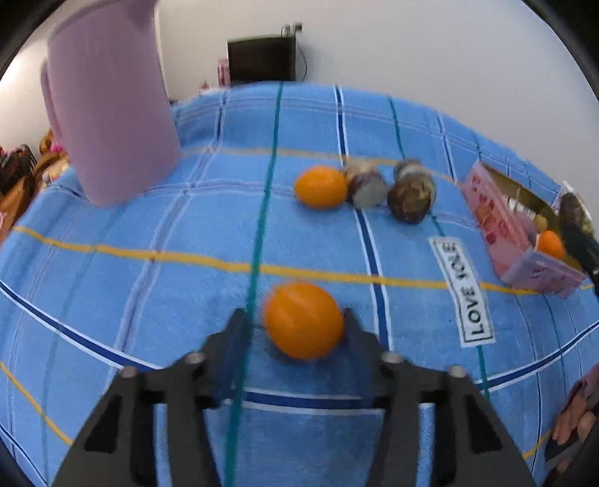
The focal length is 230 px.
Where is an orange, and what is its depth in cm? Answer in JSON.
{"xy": [304, 319], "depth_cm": 9.7}
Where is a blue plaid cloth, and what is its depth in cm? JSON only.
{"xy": [150, 225], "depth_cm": 16.5}
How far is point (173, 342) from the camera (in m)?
0.11
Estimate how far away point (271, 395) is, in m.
0.10
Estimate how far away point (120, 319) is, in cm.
11.4
